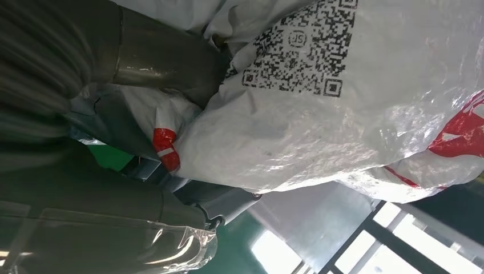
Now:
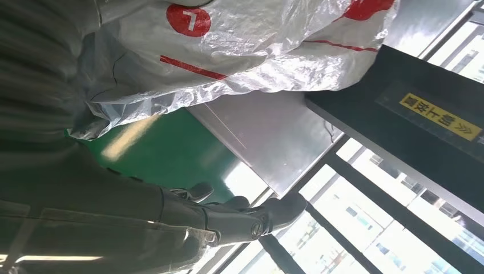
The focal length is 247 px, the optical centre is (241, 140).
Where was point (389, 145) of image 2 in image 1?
[452, 222]
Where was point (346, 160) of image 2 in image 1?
[385, 226]
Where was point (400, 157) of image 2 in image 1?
[472, 238]
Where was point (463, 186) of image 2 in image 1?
out of view
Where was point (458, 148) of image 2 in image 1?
out of view
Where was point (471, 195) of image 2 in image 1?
out of view
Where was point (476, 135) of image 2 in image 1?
out of view
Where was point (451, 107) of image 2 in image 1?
out of view
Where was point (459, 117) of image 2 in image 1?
out of view
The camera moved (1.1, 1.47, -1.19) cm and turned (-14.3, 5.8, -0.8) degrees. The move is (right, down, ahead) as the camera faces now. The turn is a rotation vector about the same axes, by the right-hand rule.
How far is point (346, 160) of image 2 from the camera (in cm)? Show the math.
Same point in image 1: (385, 226)
Lens distortion: small
With the camera's turn undone = (385, 226) rotated by (14.3, -5.8, 0.8) degrees = (346, 160)
Parallax in x = 346 - 346 = 0 px, too small to triangulate
Estimated depth ≈ 285.2 cm
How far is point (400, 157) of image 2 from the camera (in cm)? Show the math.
Same point in image 1: (472, 238)
Lens distortion: small
With the camera's turn undone = (472, 238) rotated by (14.3, -5.8, 0.8) degrees = (416, 170)
Parallax in x = 416 - 400 = 16 px
Pixels from centre = 416 - 241 = 175 px
Depth = (focal length * move right - pixels from centre * move ahead) / parallax = (247 * 1.1 - 175 * (-1.19)) / 16 = (271.7 - (-208.25)) / 16 = 479.95 / 16 = 30.0 cm
